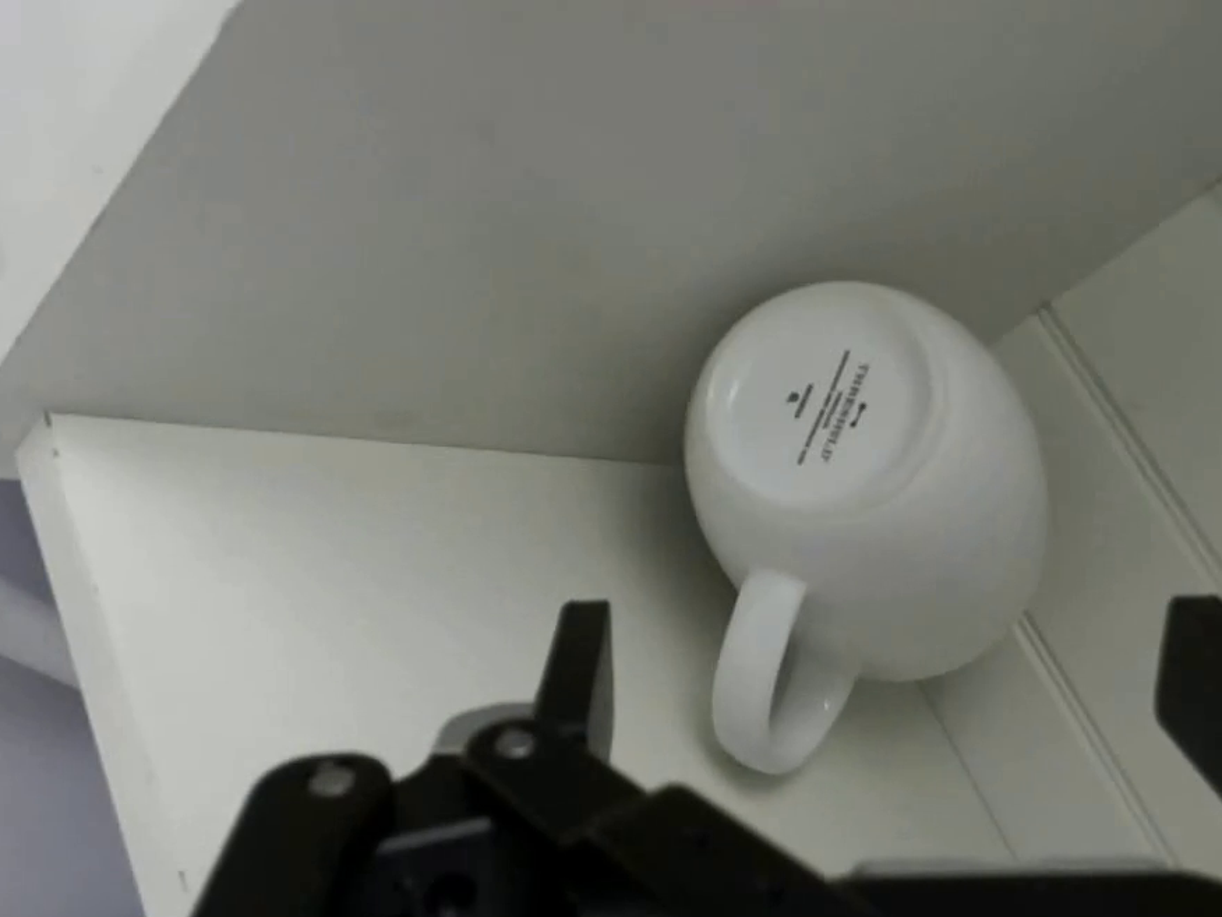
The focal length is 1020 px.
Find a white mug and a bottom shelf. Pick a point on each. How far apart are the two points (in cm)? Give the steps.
White mug: at (900, 529), depth ≈ 25.6 cm
Bottom shelf: at (357, 586), depth ≈ 20.9 cm
Offset in the image plane ≈ 12.1 cm
Depth offset = 25.6 - 20.9 = 4.7 cm
Straight-line distance = √(offset in the image plane² + depth offset²) = √(12.1² + 4.7²) = 13.0 cm
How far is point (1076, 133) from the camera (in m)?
0.263
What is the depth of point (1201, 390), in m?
0.345
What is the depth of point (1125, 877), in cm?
9.5
